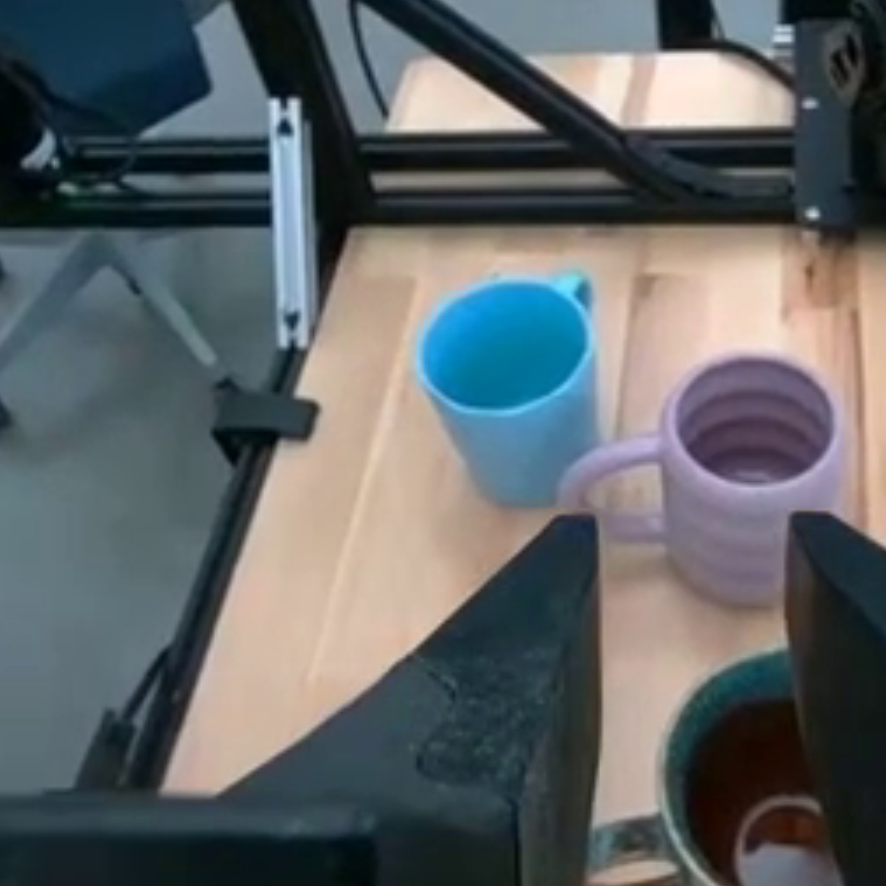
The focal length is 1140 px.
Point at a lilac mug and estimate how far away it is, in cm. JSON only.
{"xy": [751, 443], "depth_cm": 55.1}
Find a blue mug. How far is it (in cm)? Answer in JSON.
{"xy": [509, 341], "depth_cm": 60.6}
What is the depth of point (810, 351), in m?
0.66
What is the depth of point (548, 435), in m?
0.56
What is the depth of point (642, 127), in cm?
80.7
